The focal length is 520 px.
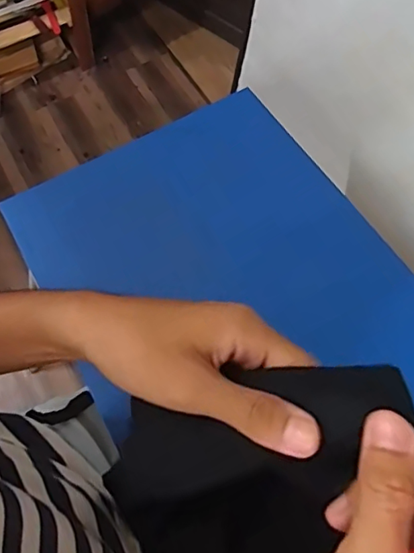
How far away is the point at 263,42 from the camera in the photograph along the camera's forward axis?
4.530 ft

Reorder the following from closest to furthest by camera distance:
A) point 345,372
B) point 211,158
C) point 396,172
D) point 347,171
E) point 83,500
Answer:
point 345,372 < point 83,500 < point 211,158 < point 396,172 < point 347,171

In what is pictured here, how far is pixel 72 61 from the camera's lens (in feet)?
6.159

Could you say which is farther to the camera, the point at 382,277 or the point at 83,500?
the point at 382,277

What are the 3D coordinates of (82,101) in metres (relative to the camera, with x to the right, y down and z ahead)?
(-0.460, -0.645, 1.794)

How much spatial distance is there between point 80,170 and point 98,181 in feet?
0.135

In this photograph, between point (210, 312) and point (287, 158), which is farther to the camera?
point (287, 158)

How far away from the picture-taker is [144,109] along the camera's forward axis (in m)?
1.823

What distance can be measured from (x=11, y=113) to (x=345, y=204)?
4.571 feet

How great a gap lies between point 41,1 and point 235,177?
1.172 m

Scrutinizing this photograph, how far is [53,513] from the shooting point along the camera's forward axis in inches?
15.78

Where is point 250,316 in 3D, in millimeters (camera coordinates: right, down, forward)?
(21, 17, 284)

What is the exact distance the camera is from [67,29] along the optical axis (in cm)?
171.8

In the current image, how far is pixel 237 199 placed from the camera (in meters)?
0.945

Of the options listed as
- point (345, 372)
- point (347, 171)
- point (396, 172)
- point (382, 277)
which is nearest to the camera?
point (345, 372)

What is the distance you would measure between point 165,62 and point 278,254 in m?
1.189

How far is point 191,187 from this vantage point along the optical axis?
3.014 ft

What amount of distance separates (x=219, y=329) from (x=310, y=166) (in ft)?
2.326

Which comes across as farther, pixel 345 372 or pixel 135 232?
pixel 135 232

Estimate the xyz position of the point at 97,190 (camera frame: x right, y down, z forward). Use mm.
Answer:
(-187, -148, 860)

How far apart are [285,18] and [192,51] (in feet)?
2.461

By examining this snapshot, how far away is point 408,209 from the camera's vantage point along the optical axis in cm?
117.4

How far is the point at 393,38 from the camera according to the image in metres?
1.033
